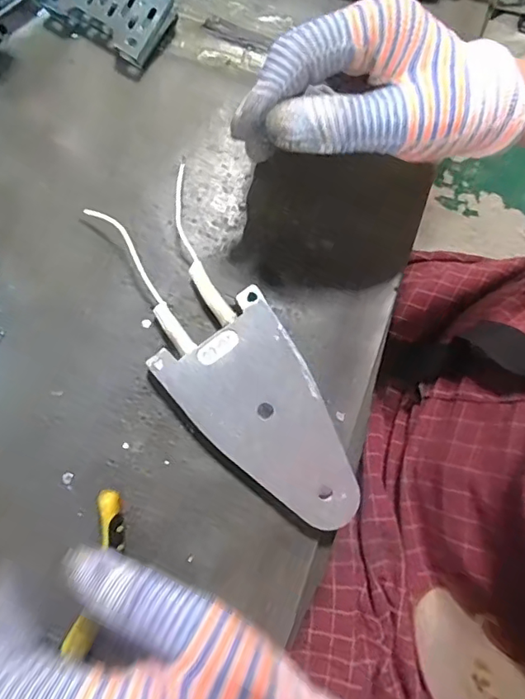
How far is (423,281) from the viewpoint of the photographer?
46.7 centimetres

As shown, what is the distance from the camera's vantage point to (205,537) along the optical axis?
0.278 metres

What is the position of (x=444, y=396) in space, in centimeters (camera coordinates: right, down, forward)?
(13.3, 3.3, 39.0)

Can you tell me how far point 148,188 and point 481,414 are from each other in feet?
0.849

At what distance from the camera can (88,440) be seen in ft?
0.924

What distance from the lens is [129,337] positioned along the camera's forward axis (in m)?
0.292

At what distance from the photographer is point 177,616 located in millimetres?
195

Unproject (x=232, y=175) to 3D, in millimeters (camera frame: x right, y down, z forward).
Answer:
(-18, -106, 307)

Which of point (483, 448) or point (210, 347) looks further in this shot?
point (483, 448)

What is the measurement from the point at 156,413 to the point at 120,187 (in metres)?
0.137

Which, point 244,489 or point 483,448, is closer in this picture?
point 244,489

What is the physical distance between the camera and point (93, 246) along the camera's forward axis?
296mm

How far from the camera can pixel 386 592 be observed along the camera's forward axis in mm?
388

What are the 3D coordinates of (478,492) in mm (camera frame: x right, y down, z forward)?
(133, 87, 337)

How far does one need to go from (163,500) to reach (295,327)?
119mm

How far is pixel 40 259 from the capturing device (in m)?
0.293

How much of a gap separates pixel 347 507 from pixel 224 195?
0.620 ft

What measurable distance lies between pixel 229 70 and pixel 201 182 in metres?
0.082

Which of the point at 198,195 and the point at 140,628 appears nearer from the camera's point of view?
the point at 140,628

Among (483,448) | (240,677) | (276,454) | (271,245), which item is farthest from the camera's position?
(483,448)

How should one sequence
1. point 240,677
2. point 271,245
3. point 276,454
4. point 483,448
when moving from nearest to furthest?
1. point 240,677
2. point 276,454
3. point 271,245
4. point 483,448

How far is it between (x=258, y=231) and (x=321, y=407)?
4.31 inches

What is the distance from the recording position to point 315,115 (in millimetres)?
214
